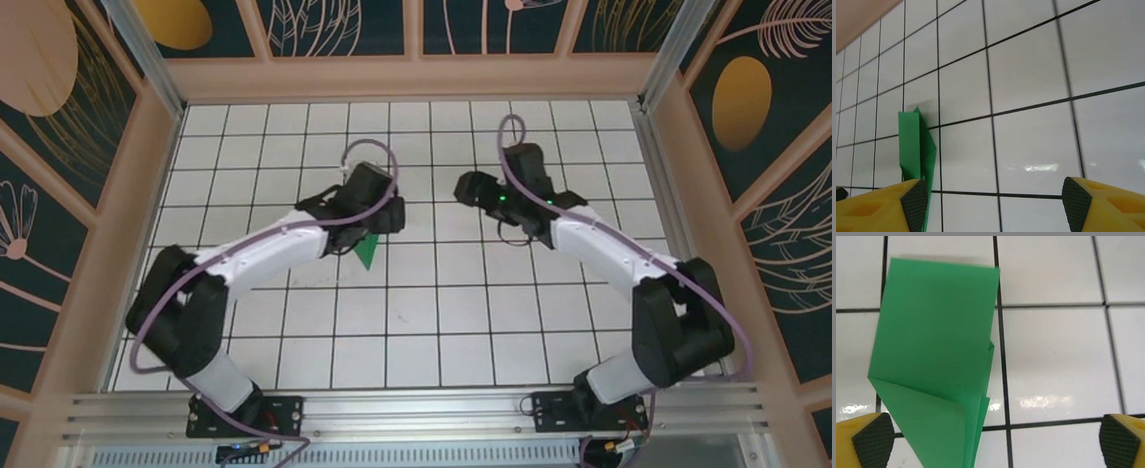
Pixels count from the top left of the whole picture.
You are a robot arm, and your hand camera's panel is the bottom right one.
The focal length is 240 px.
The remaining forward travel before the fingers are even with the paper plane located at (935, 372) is 94 mm.
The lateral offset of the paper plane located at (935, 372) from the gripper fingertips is 48 mm left.
